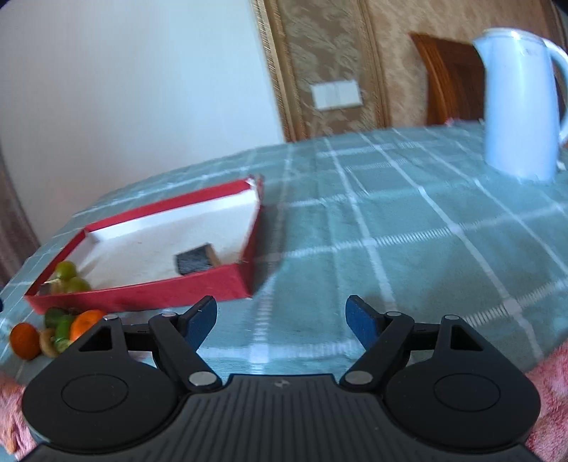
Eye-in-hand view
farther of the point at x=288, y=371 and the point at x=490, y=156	The point at x=490, y=156.
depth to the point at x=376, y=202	11.5 inches.
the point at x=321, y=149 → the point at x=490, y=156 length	13.3 inches.
